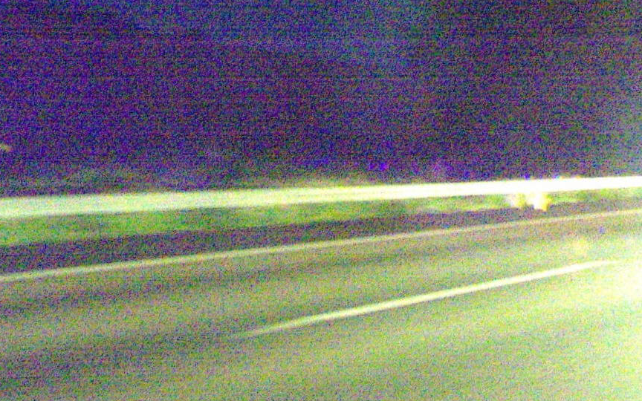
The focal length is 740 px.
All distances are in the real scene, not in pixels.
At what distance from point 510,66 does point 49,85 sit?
61.7 feet

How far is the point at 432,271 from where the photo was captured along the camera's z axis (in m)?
9.63

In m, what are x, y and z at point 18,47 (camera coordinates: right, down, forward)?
(-7.40, -3.58, 17.28)

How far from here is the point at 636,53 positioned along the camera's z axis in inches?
1316

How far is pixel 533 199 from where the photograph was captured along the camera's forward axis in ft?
78.2

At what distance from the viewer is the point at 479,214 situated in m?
18.4

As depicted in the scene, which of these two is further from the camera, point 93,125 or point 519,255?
point 93,125

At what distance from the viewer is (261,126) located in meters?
22.9

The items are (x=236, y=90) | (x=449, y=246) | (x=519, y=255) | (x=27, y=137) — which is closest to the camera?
(x=519, y=255)

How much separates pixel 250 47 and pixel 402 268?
555 inches

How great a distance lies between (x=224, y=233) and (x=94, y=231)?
2.37 m

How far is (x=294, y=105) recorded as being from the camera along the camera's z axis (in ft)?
78.5

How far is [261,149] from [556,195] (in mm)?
9976

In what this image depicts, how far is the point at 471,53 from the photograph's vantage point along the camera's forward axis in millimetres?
30878

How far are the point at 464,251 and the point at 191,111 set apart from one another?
1148cm

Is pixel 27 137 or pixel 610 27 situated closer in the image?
pixel 27 137

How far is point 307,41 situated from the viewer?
24.4 m

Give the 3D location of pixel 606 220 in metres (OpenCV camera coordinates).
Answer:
(6.48, 0.41, 17.53)

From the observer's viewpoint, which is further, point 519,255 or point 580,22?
point 580,22

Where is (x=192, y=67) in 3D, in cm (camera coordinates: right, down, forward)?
(-374, -369, 2097)

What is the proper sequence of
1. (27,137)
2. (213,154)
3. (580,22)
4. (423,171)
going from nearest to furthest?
(27,137), (213,154), (423,171), (580,22)

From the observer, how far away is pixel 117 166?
18539 mm

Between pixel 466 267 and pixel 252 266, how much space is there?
2.81m
